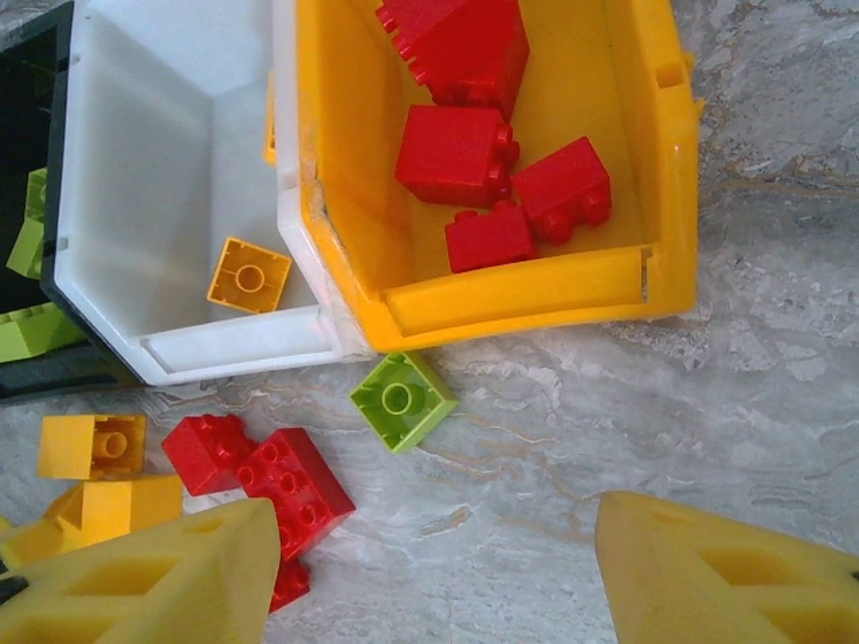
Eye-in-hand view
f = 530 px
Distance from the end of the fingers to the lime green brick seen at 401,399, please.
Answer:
13 cm.
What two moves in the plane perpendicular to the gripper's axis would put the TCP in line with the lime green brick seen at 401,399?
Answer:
1 cm to the left, 5 cm down.
